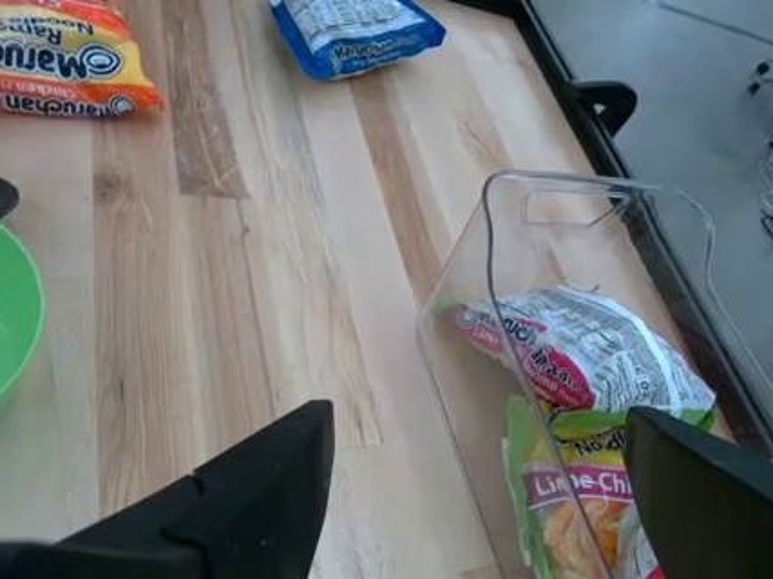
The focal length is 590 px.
**Can you confirm whether the gripper is to the right of the blue packet?
(1) Yes
(2) No**
(1) Yes

**Does 11 inches of forward motion undershoot the blue packet, in terms of where the gripper's fingertips end up?
(1) No
(2) Yes**
(2) Yes

